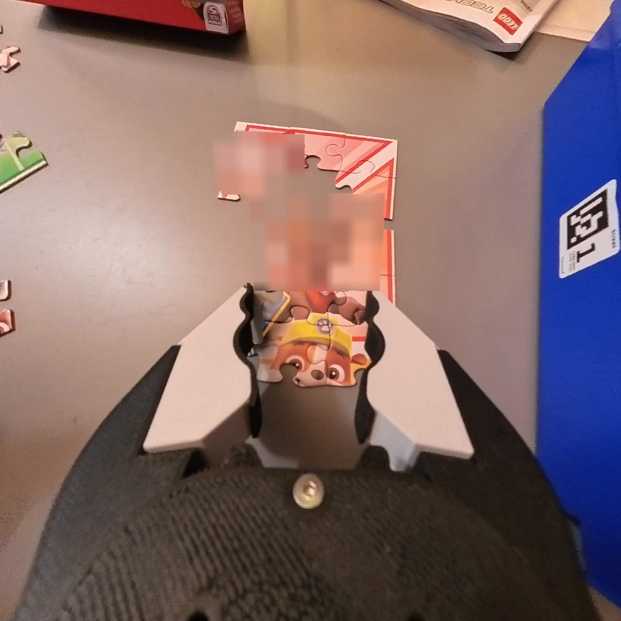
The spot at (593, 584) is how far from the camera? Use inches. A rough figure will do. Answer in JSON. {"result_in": 4}
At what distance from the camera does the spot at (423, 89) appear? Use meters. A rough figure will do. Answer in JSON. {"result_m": 0.20}
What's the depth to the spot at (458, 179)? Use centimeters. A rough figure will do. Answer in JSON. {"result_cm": 18}
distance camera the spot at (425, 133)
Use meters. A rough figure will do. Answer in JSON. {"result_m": 0.19}
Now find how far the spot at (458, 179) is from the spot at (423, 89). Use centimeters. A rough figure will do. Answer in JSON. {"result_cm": 9}
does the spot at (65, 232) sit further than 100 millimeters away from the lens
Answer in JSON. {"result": true}
